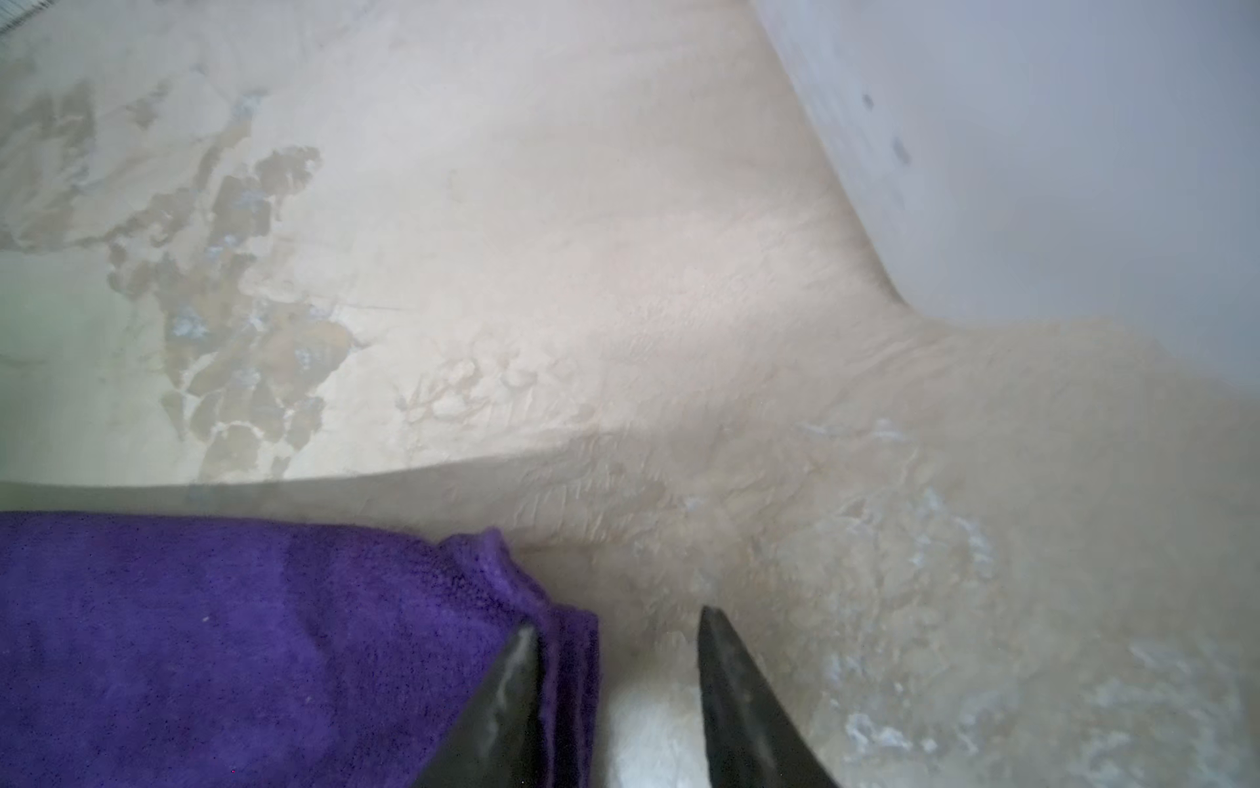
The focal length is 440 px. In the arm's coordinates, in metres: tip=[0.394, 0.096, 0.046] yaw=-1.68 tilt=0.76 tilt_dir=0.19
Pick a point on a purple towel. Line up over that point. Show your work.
Purple towel: at (216, 652)
Where the gripper would land: (647, 611)
Offset right in the picture ≈ -0.140 m
Offset up in the picture ≈ -0.014 m
Picture right, in the arm's axes = (cos(yaw), sin(yaw)) = (cos(-1.68), sin(-1.68)) = (-0.109, -0.994)
Picture up, in the arm's axes = (-sin(yaw), cos(yaw)) = (0.994, -0.109)
Move = offset right · picture right + offset up · picture up = -0.140 · (-0.109, -0.994) + (-0.014) · (0.994, -0.109) = (0.001, 0.141) m
New position = tip + move = (0.394, 0.096) + (0.001, 0.141) = (0.395, 0.237) m
Length of the move = √(0.001² + 0.141²) = 0.141 m
Lined up before the move (within 0.02 m)? 0.141 ≥ 0.02, so no
